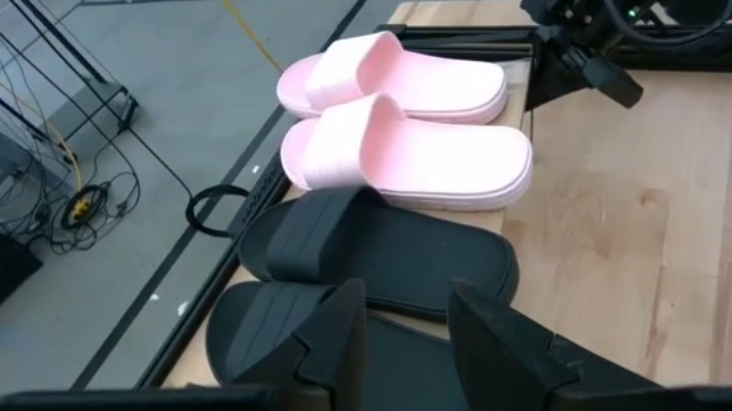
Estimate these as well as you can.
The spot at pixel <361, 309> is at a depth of 3.5 in.
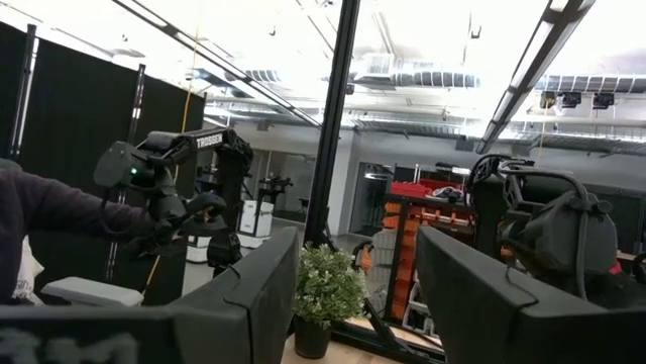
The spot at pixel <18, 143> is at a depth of 67.6 in.
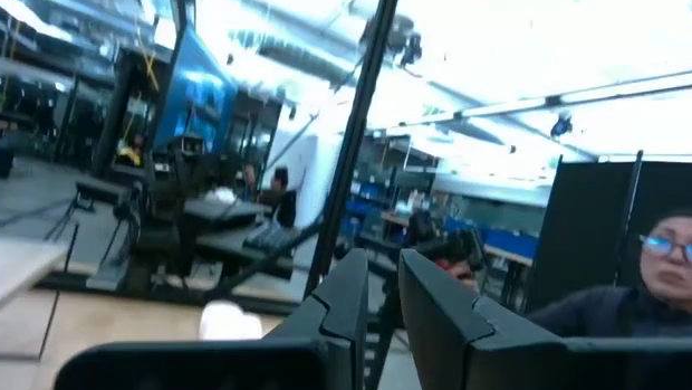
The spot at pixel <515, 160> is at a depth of 167.1 in.
